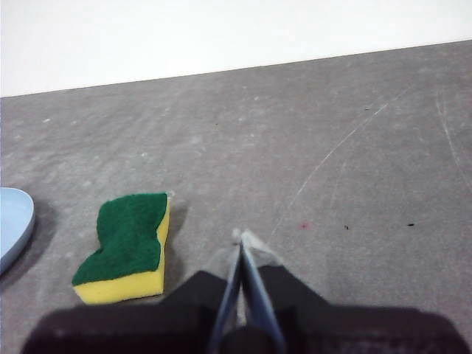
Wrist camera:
- how far to the sponge located at x=125, y=269 from the fingertips
Measure in mm. Roughly is fine. Return JSON.
- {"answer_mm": 150}
- Test item: indicate whether the plate located at x=17, y=206 is located left or right of the gripper. Return JSON.
- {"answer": "left"}
- Tell me how much farther the gripper must advance to line up with the plate located at x=17, y=206. Measure in mm. Roughly is fine. Return JSON.
- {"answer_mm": 228}
